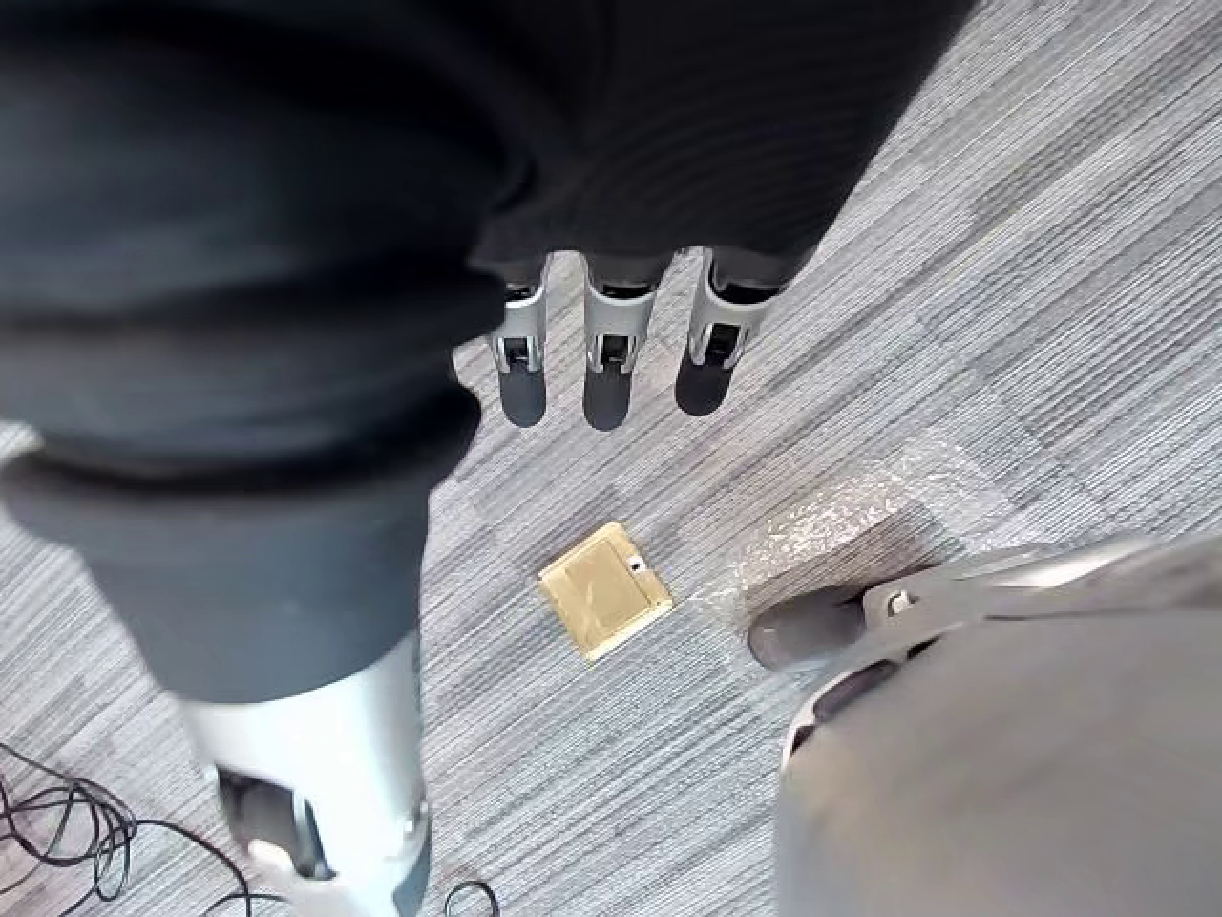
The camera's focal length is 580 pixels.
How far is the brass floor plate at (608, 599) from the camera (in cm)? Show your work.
Real size ≈ 11.0 cm
Edges: (573, 548), (633, 634)
Size in pixels = √((633 − 573)² + (634 − 548)²) = 105 px
Depth = focal length × real size / size in pixels = 580 × 11.0 / 105 = 60.8 cm
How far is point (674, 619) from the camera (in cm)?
59.6
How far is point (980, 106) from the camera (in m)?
0.59
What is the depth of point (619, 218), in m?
0.07
